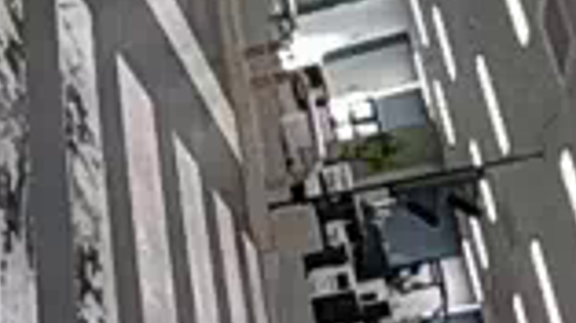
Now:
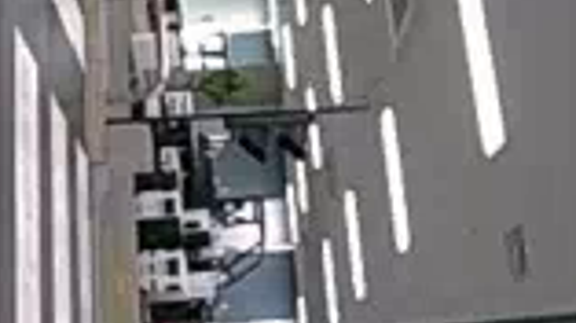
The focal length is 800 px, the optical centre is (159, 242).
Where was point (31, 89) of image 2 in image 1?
[194, 189]
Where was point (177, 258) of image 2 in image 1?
out of view
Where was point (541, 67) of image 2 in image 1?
out of view
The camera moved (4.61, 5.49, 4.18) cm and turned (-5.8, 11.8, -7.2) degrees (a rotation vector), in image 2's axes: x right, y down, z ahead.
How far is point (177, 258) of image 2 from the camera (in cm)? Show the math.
Same point in image 1: out of view, so can't triangulate
Depth: about 975.8 cm
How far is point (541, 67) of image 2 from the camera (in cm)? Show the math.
Same point in image 1: out of view, so can't triangulate
Depth: about 390.2 cm
